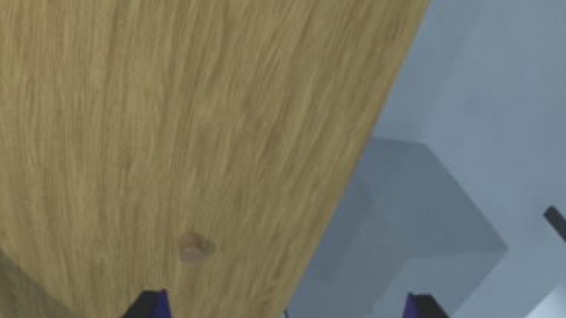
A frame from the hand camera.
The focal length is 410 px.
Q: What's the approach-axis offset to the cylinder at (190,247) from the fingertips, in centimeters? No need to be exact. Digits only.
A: 31
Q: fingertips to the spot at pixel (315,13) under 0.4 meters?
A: yep
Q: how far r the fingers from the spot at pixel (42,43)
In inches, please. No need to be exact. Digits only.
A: 13
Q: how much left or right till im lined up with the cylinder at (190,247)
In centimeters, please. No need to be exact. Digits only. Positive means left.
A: +12
